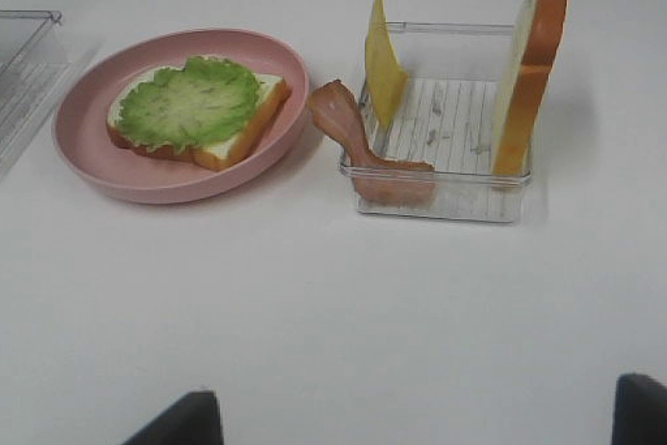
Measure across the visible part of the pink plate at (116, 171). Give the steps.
True span ≈ 20.0 cm
Edge pixels: (60, 154), (308, 79)
Span in pixels = sqrt((308 - 60)^2 + (154 - 79)^2) = 259 px
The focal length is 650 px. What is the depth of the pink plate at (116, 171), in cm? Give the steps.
Distance = focal length * true span / span in pixels = 650 * 20.0 / 259 = 50.2 cm
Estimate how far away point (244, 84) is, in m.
0.544
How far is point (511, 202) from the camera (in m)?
0.451
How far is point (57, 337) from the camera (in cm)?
42.3
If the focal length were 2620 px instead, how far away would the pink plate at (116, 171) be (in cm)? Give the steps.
Distance = focal length * true span / span in pixels = 2620 * 20.0 / 259 = 202.3 cm
